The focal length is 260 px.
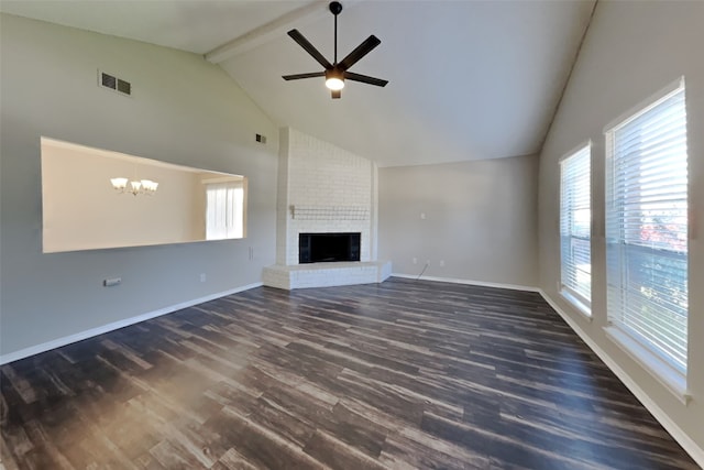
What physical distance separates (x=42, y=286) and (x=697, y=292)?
4.86m

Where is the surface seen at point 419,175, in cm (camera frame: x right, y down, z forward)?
(147, -129, 561)

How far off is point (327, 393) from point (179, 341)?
1765mm

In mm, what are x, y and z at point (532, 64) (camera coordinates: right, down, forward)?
(2035, -1917, 2906)

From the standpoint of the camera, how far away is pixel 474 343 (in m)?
2.64

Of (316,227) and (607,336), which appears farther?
(316,227)

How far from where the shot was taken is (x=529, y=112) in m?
3.60

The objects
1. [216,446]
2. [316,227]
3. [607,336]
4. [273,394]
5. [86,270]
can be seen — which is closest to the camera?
[216,446]

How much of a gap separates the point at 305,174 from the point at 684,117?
472 centimetres

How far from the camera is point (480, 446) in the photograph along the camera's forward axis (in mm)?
1440

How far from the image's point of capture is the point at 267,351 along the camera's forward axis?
2.47 metres

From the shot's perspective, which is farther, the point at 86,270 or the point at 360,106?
the point at 360,106

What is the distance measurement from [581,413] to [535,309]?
7.46ft

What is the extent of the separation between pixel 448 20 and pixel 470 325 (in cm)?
334

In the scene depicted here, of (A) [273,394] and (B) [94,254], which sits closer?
(A) [273,394]

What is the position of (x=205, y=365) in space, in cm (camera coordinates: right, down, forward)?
(-126, 112, 222)

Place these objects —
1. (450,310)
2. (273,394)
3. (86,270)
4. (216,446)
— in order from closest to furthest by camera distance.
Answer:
(216,446) < (273,394) < (86,270) < (450,310)

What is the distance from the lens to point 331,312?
3551 millimetres

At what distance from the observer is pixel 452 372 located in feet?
7.03

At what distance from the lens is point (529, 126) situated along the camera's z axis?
387 cm

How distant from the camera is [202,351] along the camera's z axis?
246 centimetres

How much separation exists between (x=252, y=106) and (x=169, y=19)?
6.03 feet

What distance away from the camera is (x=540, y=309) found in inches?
144
